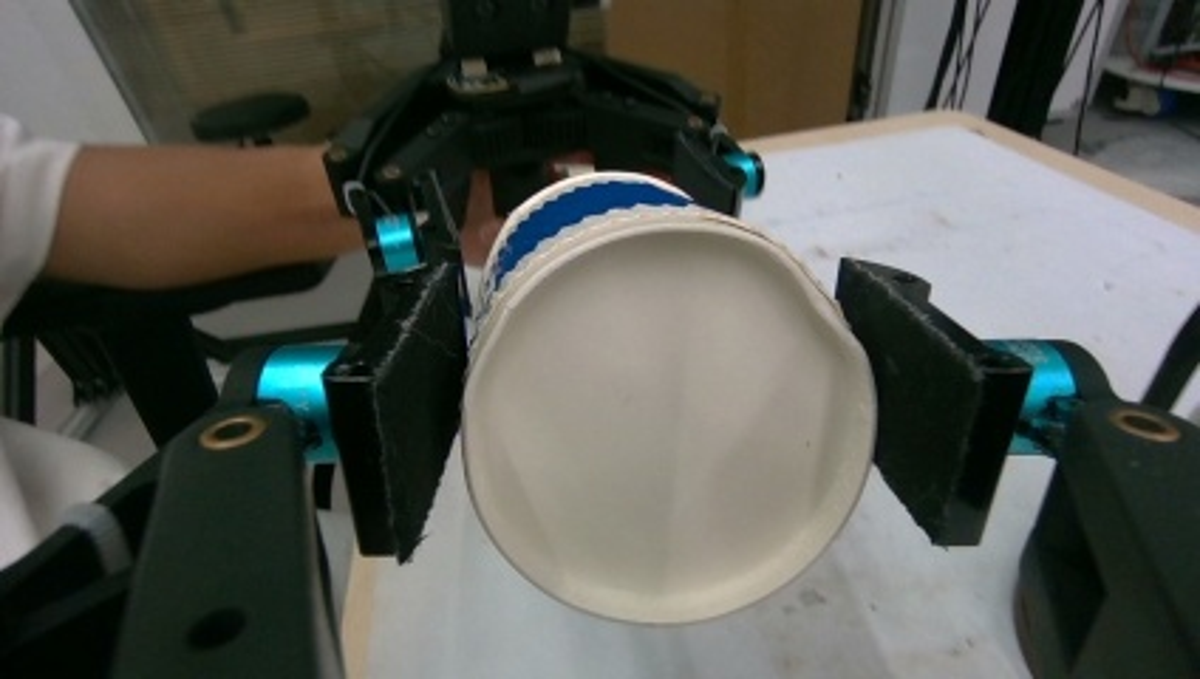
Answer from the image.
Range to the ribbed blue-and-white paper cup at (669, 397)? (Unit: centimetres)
8.3 centimetres.
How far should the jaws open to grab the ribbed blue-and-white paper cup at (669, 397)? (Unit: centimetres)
5.6 centimetres.
